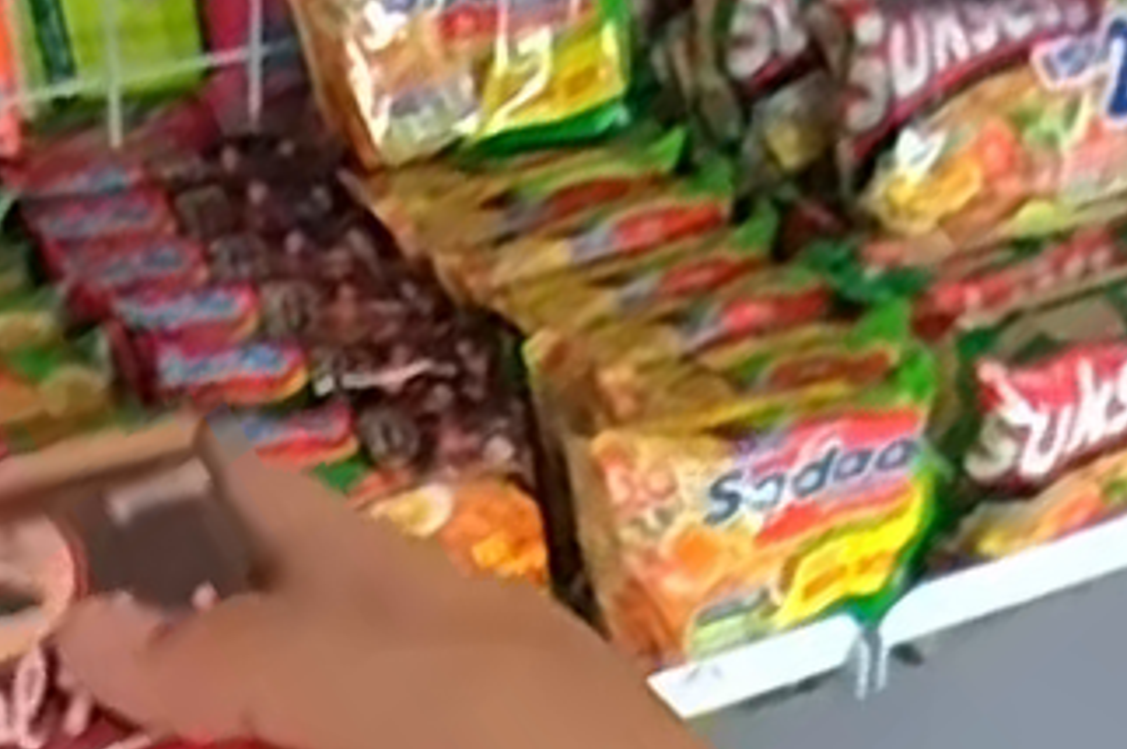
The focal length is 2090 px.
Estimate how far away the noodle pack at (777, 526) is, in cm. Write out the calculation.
Opposite edges: (590, 559), (938, 469)
True size ≈ 13.0 cm
Size in the image = √((938 − 590)² + (559 − 469)²) = 359 px
Depth = focal length × true size ÷ size in the image = 2090 × 13.0 ÷ 359 = 75.7 cm
